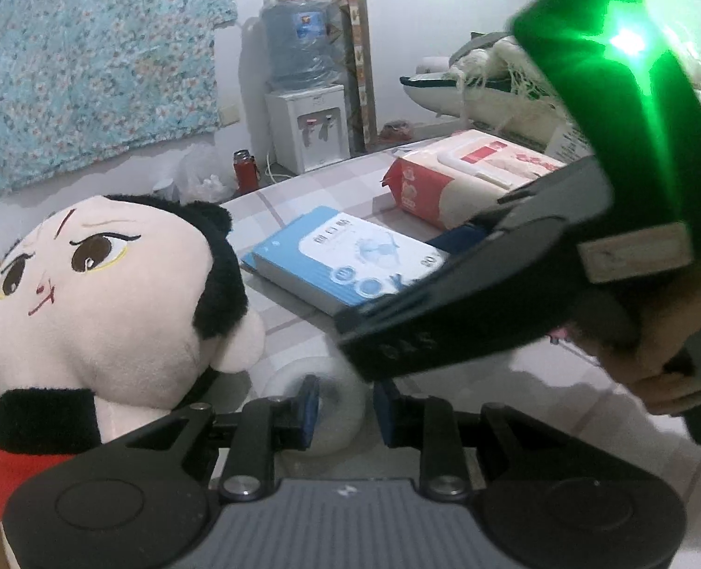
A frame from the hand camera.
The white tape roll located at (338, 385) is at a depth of 17 centimetres.
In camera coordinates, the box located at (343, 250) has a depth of 22 centimetres.
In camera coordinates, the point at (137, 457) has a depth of 6 centimetres.
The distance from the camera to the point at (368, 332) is 11 centimetres.
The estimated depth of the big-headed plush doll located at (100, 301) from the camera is 11 centimetres.
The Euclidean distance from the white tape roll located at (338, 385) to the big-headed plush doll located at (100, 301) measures 12 centimetres.
